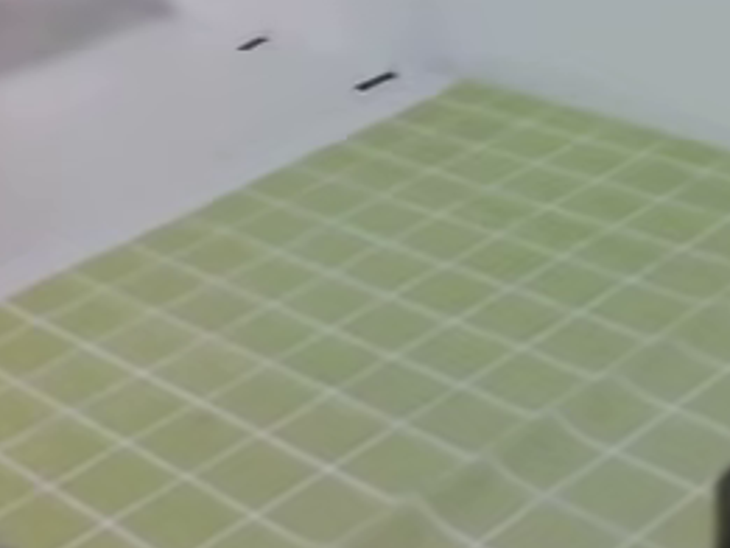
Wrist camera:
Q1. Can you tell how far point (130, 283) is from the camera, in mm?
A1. roughly 901 mm

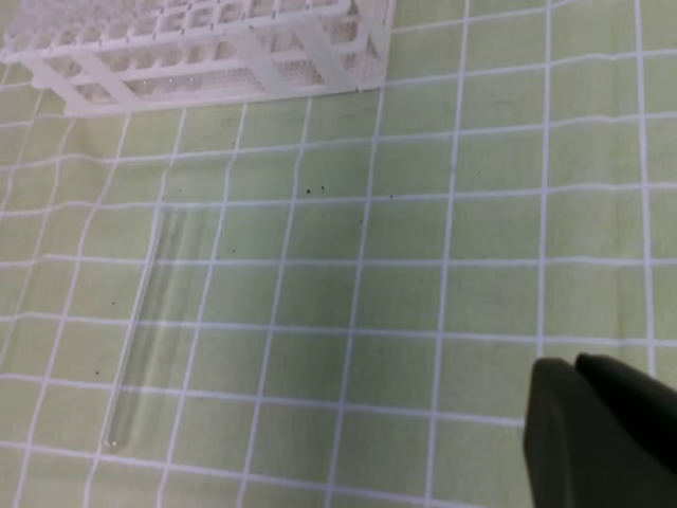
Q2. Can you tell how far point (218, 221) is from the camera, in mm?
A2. roughly 399 mm

